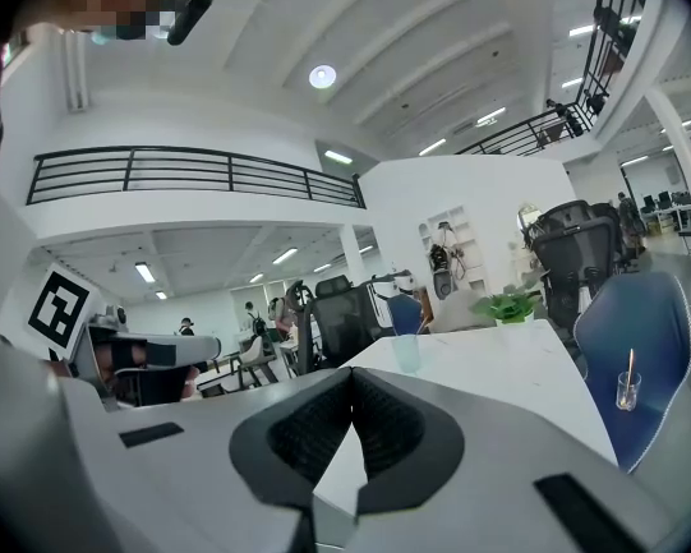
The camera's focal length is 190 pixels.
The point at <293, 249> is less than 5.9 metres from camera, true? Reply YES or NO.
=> YES
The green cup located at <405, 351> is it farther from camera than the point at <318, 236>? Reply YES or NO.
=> NO
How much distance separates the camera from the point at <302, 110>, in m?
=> Approximately 3.831 metres
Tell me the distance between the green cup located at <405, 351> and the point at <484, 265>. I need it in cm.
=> Approximately 310.3 centimetres
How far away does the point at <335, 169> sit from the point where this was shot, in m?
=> Approximately 5.883 metres
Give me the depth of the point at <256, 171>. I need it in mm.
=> Approximately 2986 millimetres
